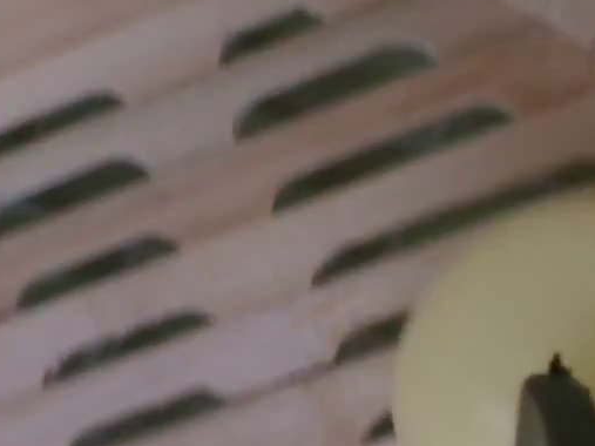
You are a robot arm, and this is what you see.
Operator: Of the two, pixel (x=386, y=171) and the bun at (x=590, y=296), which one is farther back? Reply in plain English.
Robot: Of the pair pixel (x=386, y=171) and the bun at (x=590, y=296), the one farther out is pixel (x=386, y=171).
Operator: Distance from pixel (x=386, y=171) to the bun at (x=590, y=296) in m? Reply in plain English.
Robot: In the real scene, the bun at (x=590, y=296) and pixel (x=386, y=171) are separated by 0.047 meters, point to point.
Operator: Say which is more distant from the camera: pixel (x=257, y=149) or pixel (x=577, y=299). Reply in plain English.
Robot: Between pixel (x=257, y=149) and pixel (x=577, y=299), the greater distance from the camera belongs to pixel (x=257, y=149).
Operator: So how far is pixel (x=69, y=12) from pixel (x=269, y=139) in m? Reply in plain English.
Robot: Pixel (x=69, y=12) and pixel (x=269, y=139) sit about 0.041 meters from each other.
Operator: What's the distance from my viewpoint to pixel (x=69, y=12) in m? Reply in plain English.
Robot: The distance from the camera to pixel (x=69, y=12) comes out to 0.183 meters.
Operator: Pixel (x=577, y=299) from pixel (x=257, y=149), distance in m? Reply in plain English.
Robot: The direct distance between pixel (x=577, y=299) and pixel (x=257, y=149) works out to 0.063 meters.
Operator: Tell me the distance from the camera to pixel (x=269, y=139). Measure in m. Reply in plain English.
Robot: Measured from the camera, pixel (x=269, y=139) is 0.182 meters away.
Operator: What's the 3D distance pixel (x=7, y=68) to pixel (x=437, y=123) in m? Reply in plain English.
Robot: A straight line from pixel (x=7, y=68) to pixel (x=437, y=123) would be 0.075 meters long.
